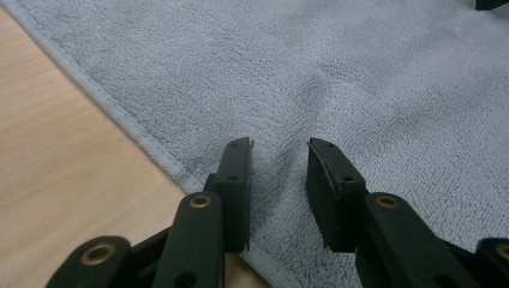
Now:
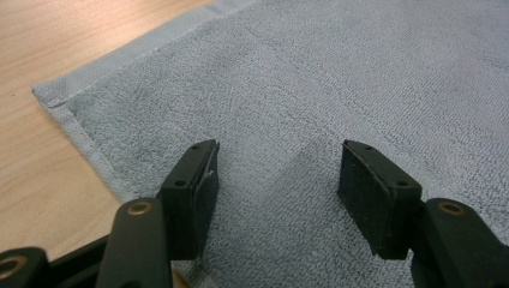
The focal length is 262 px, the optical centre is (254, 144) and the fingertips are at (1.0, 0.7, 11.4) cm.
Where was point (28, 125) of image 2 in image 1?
[70, 110]
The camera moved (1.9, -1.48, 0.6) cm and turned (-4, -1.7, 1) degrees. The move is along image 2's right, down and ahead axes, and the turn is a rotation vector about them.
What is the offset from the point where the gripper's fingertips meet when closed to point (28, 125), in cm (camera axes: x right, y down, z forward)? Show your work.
Match in image 1: (70, 110)
Lens distortion: small
Corrected for the turn = (70, 110) rotated by (4, 1.7, -1) degrees = (79, 95)
Parallax in x = 79 - 28 = 51 px
Pixels from centre = 79 - 254 = -175 px
Depth = (focal length · move right - pixels from centre · move ahead) / parallax = (262 · 1.9 - (-175) · 0.6) / 51 = (497.8 - (-105)) / 51 = 602.8 / 51 = 11.8 cm
Right of the camera = (x - centre x) · depth / focal length = (28 - 254) · 11.8 / 262 = -10.2 cm
Down from the camera = (y - centre y) · depth / focal length = (125 - 144) · 11.8 / 262 = -0.9 cm
Offset = (right, down, depth) - fingertips = (-10.2, -0.9, 11.8) - (1.0, 0.7, 11.4) = (-11.2, -1.6, 0.4) cm
Between the fingers? no
